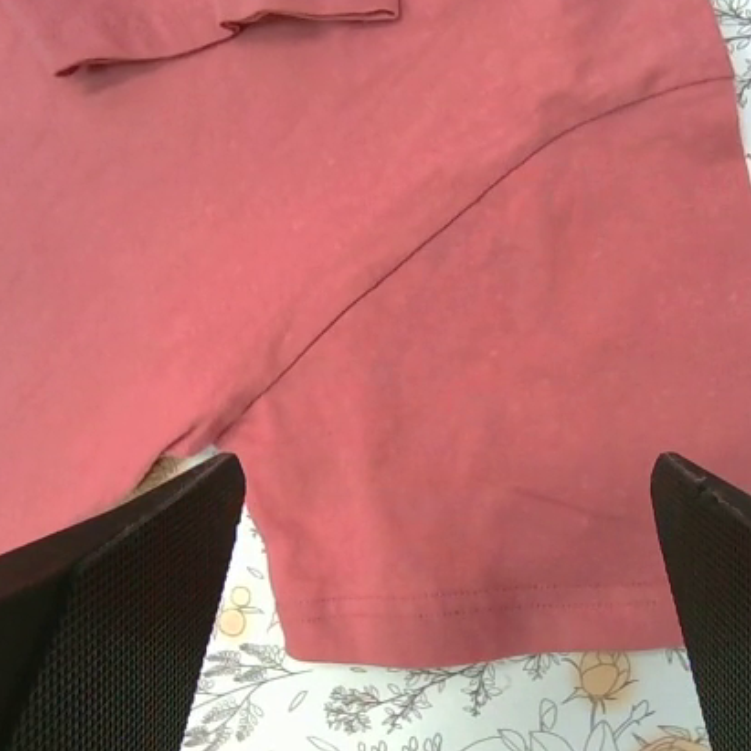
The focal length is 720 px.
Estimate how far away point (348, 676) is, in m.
0.260
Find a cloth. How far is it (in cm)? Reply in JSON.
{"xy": [417, 243], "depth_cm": 25.5}
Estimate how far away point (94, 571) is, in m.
0.088
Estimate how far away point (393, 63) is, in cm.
25.8
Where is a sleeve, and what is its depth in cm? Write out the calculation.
Location: (448, 461)
Edge pixels: (464, 212), (564, 650)
Size in pixels = √((564 − 464)² + (650 − 212)²) = 449 px
True size ≈ 15.3 cm
Depth = focal length × true size ÷ size in pixels = 720 × 15.3 ÷ 449 = 24.5 cm
